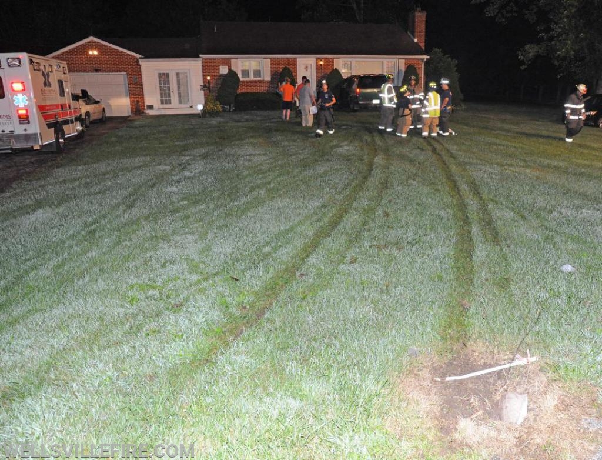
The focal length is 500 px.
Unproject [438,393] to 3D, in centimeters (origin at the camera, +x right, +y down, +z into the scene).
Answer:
(94, 112, 341)

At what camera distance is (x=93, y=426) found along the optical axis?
10.1 ft

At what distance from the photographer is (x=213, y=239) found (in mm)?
6523

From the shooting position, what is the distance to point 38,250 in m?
6.25

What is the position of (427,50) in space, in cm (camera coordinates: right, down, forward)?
(1761, -2508, 6969)

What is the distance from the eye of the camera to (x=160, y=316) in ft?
14.5

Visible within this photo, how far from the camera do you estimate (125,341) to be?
13.2 feet

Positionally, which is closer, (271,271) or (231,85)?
(271,271)

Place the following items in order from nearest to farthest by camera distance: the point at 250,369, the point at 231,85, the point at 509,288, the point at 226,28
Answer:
the point at 250,369 < the point at 509,288 < the point at 231,85 < the point at 226,28

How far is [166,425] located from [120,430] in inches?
10.6

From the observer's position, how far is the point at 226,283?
5.14 meters

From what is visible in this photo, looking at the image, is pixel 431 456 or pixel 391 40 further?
pixel 391 40

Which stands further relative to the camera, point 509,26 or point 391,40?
point 509,26

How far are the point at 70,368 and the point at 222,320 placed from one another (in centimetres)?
125

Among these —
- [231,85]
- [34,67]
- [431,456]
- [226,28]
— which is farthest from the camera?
[226,28]

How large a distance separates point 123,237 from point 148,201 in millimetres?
2029

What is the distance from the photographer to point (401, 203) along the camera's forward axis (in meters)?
8.14

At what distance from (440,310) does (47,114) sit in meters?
13.0

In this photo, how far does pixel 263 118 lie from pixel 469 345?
19262 mm

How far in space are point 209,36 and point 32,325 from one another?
29.6 meters

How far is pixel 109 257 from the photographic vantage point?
19.5ft

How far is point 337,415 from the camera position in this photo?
124 inches

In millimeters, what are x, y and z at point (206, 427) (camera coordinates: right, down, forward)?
(-582, 1212, 3057)
